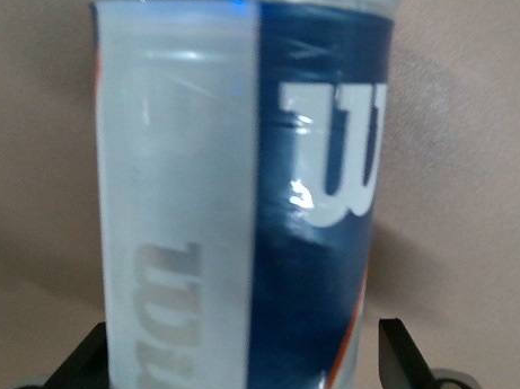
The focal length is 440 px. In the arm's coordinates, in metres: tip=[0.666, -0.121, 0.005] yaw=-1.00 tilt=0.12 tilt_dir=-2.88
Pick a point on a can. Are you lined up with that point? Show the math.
Can: at (244, 71)
Going straight down, the gripper lands at: (252, 319)
Gap right in the image ≈ 0.005 m
Gap up in the image ≈ 0.095 m
Image right, in the arm's axes = (cos(yaw), sin(yaw)) = (cos(-1.00), sin(-1.00)) = (0.540, -0.841)
Image up, in the arm's axes = (-sin(yaw), cos(yaw)) = (0.841, 0.540)
Move = gap right × image right + gap up × image up = 0.005 × (0.540, -0.841) + 0.095 × (0.841, 0.540) = (0.083, 0.047) m
Goal = tip + move = (0.666, -0.121) + (0.083, 0.047) = (0.749, -0.074) m
Length of the move = √(0.083² + 0.047²) = 0.095 m
Lined up (within 0.02 m)? 0.095 ≥ 0.02, so no
